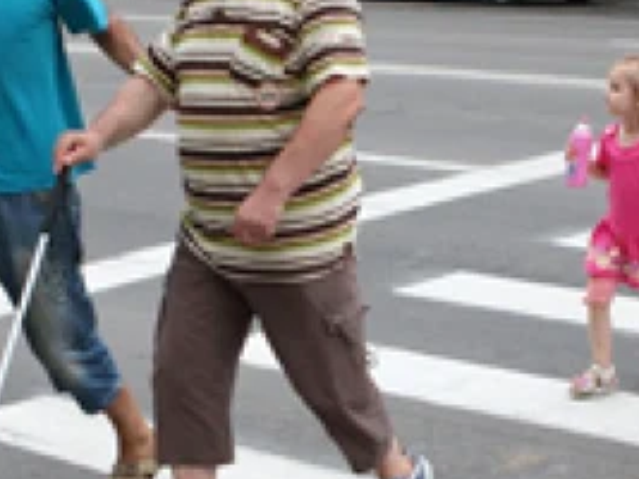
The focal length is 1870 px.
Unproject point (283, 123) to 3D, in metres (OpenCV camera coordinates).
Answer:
(-0.08, -0.28, 4.48)

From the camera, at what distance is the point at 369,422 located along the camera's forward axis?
4801 millimetres

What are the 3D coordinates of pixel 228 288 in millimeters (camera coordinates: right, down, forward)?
(-225, 122, 4720)

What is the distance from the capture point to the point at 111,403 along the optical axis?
5.42 metres

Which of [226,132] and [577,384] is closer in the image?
[226,132]

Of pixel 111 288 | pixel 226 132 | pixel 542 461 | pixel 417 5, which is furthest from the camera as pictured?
pixel 417 5

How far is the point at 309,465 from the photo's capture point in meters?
5.83

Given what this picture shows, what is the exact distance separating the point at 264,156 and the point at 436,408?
83.0 inches

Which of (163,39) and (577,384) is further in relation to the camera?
(577,384)

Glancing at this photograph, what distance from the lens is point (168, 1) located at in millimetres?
26298

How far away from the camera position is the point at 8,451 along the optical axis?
6.16m

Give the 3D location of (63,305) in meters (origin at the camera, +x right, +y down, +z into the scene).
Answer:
(-0.70, 0.18, 5.22)

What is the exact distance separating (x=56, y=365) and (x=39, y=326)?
0.12m

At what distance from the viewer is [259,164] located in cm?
449

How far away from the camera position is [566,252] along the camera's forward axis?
8656 millimetres

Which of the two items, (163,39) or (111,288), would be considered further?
(111,288)

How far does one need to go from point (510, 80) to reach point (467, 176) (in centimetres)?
427

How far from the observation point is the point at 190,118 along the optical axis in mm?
4529

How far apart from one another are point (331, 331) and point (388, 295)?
337 centimetres

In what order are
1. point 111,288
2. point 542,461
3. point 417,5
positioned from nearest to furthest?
point 542,461, point 111,288, point 417,5

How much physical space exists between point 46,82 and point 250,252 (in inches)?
38.7

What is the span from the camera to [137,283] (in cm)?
853

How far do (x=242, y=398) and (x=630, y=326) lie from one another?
5.53 ft
